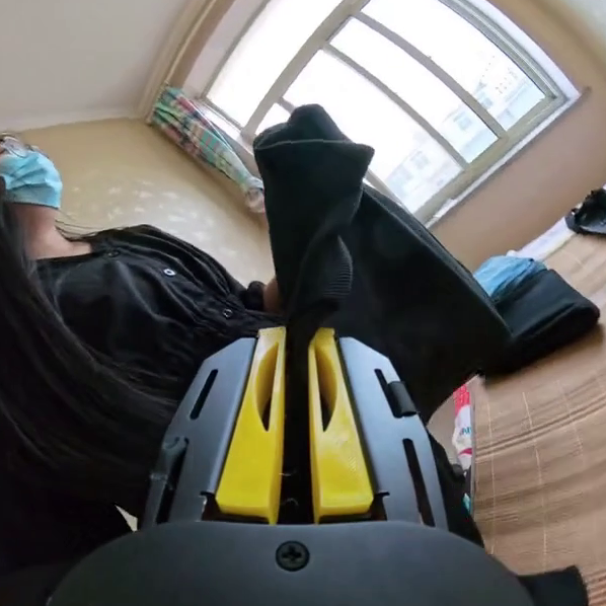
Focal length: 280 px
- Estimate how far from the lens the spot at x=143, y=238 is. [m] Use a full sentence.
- The distance from the camera to the spot at x=143, y=238 is 0.342 m.
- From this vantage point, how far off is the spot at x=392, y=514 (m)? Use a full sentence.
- Relative to the camera, the spot at x=392, y=514 sits at a depth of 0.051 m.
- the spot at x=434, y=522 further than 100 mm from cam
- No
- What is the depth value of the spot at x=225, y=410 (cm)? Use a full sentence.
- The estimated depth of the spot at x=225, y=410 from the camera is 7.7 cm.
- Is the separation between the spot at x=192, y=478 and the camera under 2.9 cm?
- No
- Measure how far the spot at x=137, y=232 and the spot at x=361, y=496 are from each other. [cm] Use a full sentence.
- Going straight from the spot at x=137, y=232 to the spot at x=361, y=496 covers 40.6 cm.
